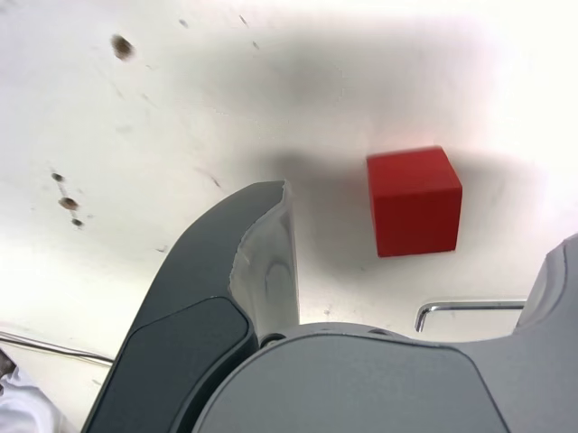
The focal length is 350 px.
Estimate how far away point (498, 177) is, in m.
0.19
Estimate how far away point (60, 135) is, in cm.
20.0
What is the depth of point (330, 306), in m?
0.28
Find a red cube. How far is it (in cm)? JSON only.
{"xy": [414, 184], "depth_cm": 16.3}
